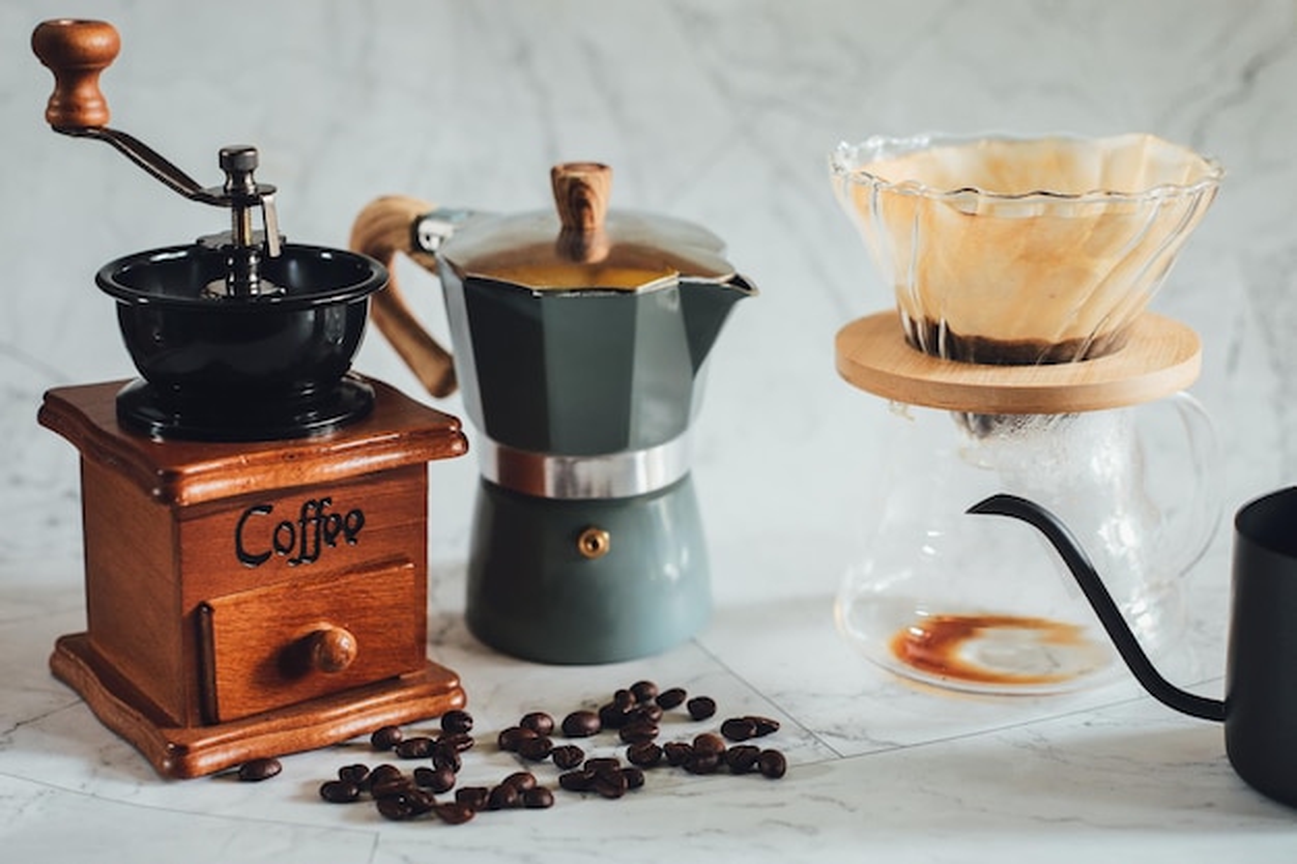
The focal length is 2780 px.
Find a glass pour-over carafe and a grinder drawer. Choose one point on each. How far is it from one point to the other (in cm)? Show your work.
Glass pour-over carafe: pixel (1022, 400), depth ≈ 78.1 cm
Grinder drawer: pixel (309, 639), depth ≈ 78.0 cm
Offset across the image ≈ 21.1 cm
Depth offset = 78.1 − 78.0 = 0.1 cm
Straight-line distance = √(offset across the image² + depth offset²) = √(21.1² + 0.1²) = 21.1 cm
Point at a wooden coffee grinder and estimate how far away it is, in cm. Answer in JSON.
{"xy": [243, 481], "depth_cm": 75.3}
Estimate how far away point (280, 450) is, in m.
0.760
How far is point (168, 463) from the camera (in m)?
0.744
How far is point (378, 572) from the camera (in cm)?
79.3
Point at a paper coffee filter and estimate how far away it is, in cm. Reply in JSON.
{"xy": [1024, 235], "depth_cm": 77.8}
